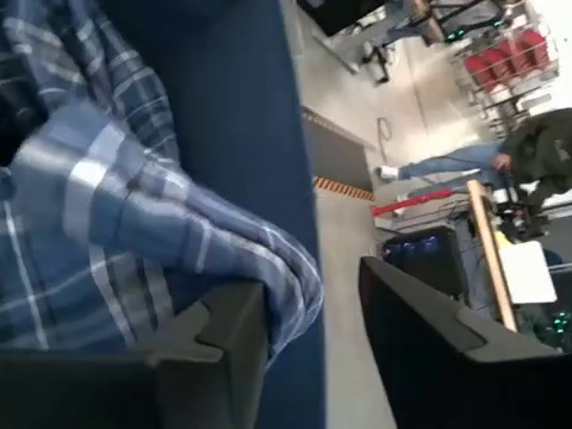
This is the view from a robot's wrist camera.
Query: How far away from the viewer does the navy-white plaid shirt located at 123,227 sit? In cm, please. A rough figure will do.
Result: Close to 9 cm.
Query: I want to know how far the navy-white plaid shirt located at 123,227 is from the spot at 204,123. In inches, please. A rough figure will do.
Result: Just about 10 in.
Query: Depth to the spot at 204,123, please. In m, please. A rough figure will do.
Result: 0.33 m.
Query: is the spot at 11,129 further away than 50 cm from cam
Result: No.
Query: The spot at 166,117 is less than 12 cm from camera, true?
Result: No.
